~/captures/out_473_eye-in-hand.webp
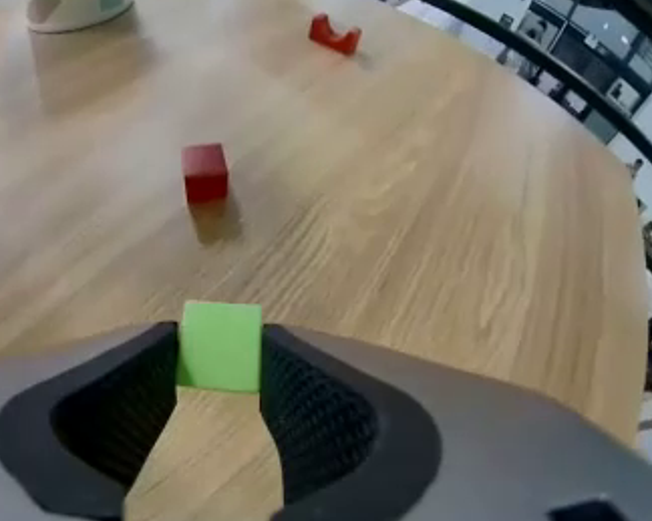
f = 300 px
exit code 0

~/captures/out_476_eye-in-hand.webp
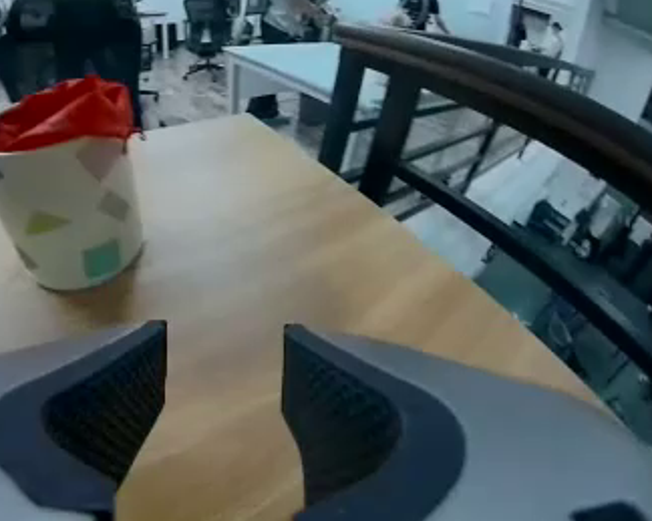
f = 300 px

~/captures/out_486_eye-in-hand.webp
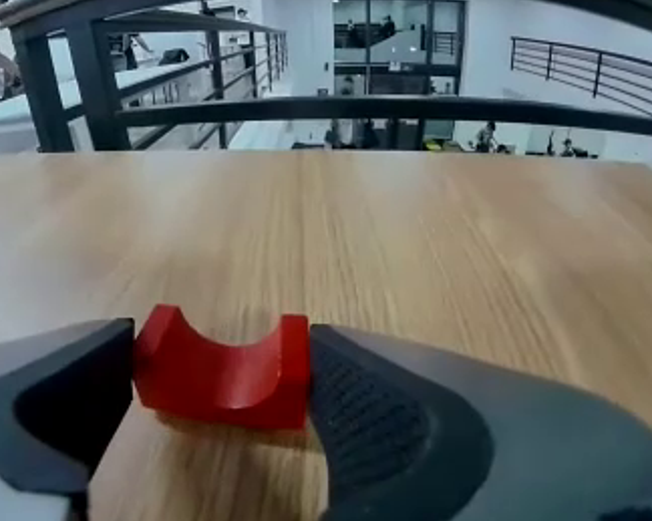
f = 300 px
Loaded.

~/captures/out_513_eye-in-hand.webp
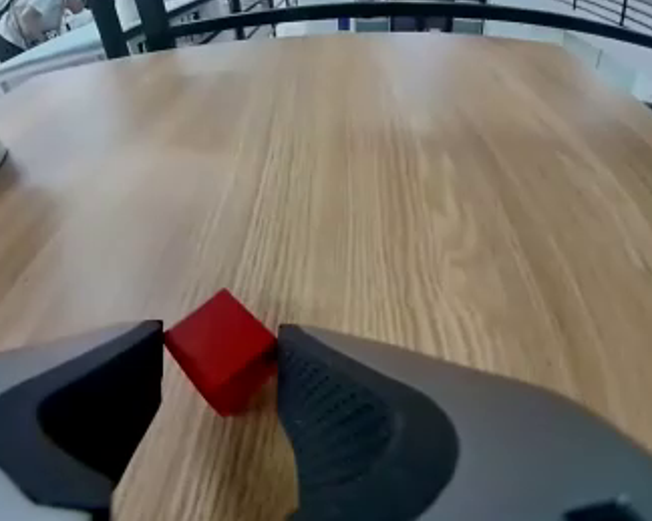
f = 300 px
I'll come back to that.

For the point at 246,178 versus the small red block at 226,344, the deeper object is the point at 246,178.
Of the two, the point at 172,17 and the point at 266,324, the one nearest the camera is the point at 266,324.
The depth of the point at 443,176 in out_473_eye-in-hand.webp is 29.0 cm.
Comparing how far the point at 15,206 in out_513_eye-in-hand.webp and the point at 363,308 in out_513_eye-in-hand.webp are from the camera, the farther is the point at 15,206 in out_513_eye-in-hand.webp.
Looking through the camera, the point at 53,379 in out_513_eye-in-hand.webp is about 5.4 cm away.
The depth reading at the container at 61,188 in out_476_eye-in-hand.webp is 19.6 cm.
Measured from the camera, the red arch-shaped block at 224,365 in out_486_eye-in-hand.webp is 10.9 cm away.
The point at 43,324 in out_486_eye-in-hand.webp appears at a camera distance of 12.6 cm.
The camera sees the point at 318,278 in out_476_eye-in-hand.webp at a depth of 40.7 cm.
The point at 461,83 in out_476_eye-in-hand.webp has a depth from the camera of 43.2 cm.
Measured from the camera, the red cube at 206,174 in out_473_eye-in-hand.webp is 18.3 cm away.
